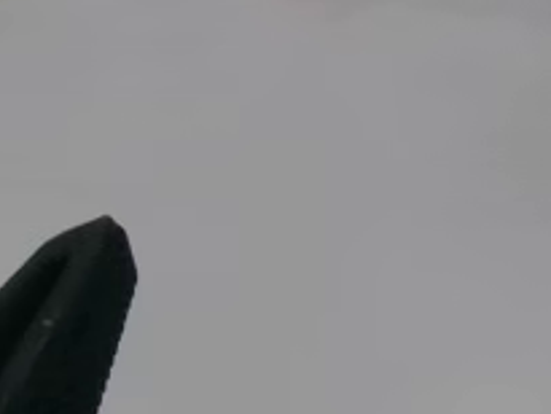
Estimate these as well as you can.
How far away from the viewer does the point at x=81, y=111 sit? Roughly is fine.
40 cm.

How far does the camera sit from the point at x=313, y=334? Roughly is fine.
30 cm.

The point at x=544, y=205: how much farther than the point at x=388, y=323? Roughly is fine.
5 cm.

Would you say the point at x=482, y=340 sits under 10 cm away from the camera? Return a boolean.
False

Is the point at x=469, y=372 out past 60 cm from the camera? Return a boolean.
False

